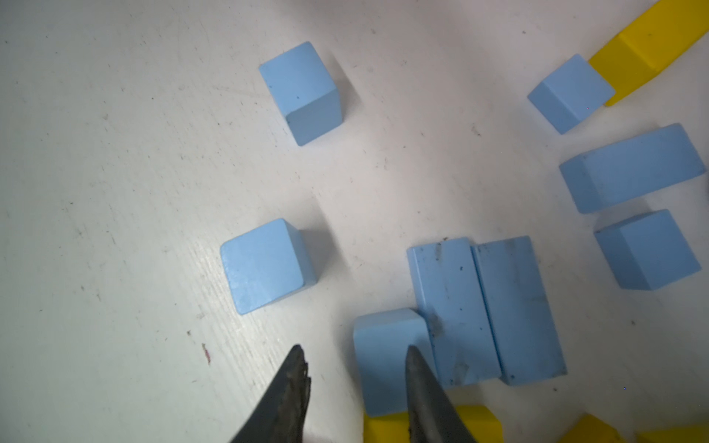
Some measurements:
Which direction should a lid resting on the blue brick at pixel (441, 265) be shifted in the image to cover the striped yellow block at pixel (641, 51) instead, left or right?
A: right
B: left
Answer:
A
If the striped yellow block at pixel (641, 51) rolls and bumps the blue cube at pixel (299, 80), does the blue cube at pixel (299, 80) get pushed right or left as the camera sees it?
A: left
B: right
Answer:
A
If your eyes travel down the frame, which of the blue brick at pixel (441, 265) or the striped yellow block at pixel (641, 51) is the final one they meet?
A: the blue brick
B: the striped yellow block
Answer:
A
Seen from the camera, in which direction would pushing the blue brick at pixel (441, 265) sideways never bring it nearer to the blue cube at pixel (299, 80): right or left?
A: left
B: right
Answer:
B
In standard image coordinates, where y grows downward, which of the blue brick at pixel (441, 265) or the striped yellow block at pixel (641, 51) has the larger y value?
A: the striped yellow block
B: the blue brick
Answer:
B
